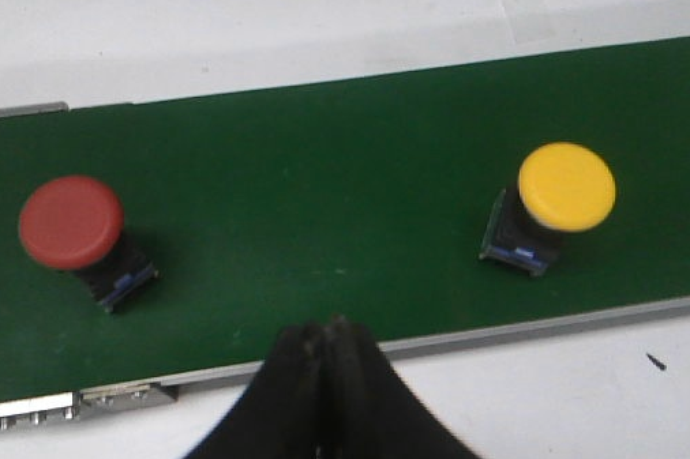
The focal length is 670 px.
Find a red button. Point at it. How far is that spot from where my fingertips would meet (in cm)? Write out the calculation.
Where the fingertips would meet: at (319, 409), depth ~ 11.6 cm
Red button: at (72, 215), depth ~ 26.7 cm
Forward = object depth - fingertip depth = 26.7 - 11.6 = 15.1 cm
Right of the fingertips ~ -9.8 cm
Down from the fingertips ~ -3.4 cm
Straight-line distance = sqrt(forward**2 + right**2 + down**2) = sqrt(15.1**2 + (-9.8)**2 + (-3.4)**2) = 18.3 cm
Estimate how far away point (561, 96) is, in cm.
37.2
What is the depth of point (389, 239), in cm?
33.8
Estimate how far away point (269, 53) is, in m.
0.456
